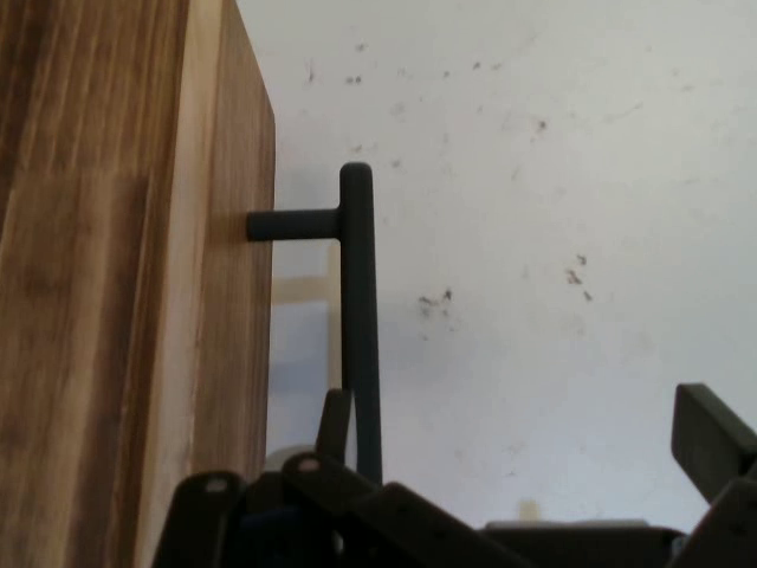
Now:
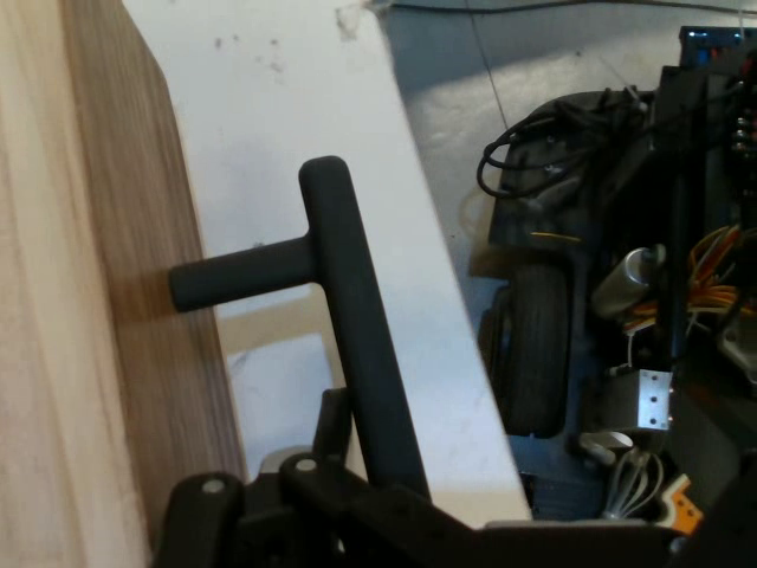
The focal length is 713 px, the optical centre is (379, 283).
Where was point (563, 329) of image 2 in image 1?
out of view
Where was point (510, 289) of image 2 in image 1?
out of view
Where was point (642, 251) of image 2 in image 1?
out of view
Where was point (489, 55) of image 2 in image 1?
out of view
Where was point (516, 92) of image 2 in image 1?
out of view
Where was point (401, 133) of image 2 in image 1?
out of view
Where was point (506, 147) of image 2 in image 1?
out of view
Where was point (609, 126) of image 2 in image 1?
out of view
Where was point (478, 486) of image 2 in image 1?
out of view
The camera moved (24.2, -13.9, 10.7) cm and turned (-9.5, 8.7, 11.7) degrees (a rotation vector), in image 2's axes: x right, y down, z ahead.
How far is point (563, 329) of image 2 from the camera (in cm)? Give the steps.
Same point in image 1: out of view, so can't triangulate
Depth by eye ≈ 72.6 cm
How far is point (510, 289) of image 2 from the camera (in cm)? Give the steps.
Same point in image 1: out of view, so can't triangulate
Depth by eye ≈ 77.1 cm
